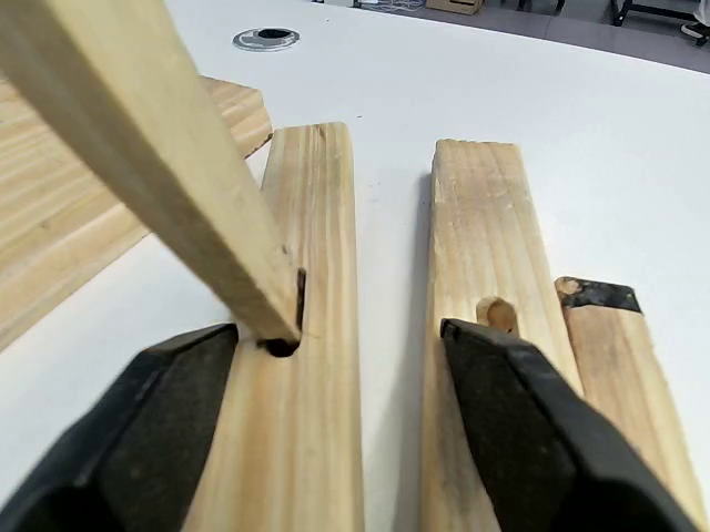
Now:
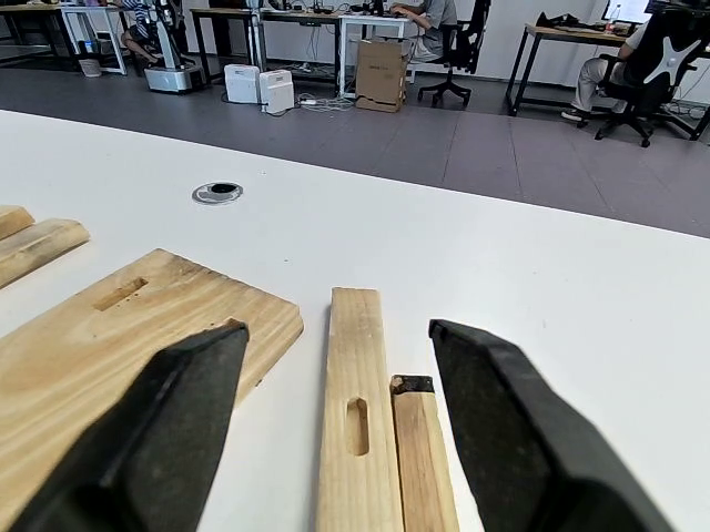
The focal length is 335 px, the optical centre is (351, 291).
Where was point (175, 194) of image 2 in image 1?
[212, 38]
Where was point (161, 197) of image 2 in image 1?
[194, 42]
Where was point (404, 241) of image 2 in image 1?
[532, 101]
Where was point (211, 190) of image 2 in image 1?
[258, 35]
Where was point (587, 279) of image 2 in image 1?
out of view
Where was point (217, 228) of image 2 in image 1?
[264, 77]
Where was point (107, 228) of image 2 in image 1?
hidden
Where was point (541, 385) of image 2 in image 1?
on the gripper
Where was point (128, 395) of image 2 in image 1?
on the gripper
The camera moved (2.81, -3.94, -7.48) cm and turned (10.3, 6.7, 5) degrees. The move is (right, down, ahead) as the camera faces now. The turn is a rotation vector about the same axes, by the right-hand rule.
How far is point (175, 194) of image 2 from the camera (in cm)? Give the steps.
Same point in image 1: (212, 38)
Lens distortion: small
Corrected for the turn = (212, 38) rotated by (-10.3, -6.7, -5) degrees = (163, 124)
Shift in y = 124 − 194 = -70 px
Pixels from centre = 124 − 291 = -167 px
Depth = (focal length × move down − pixels from centre × move ahead) ÷ shift = (335 × (-3.94) − (-167) × (-7.48)) ÷ (-70) = (-1319.9 − 1249.16) ÷ (-70) = -2569.06 ÷ (-70) = 36.7 cm
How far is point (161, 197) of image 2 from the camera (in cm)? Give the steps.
Same point in image 1: (194, 42)
Lens distortion: small
Corrected for the turn = (194, 42) rotated by (-10.3, -6.7, -5) degrees = (145, 128)
Shift in y = 128 − 197 = -69 px
Pixels from centre = 128 − 291 = -163 px
Depth = (focal length × move down − pixels from centre × move ahead) ÷ shift = (335 × (-3.94) − (-163) × (-7.48)) ÷ (-69) = (-1319.9 − 1219.24) ÷ (-69) = -2539.14 ÷ (-69) = 36.8 cm
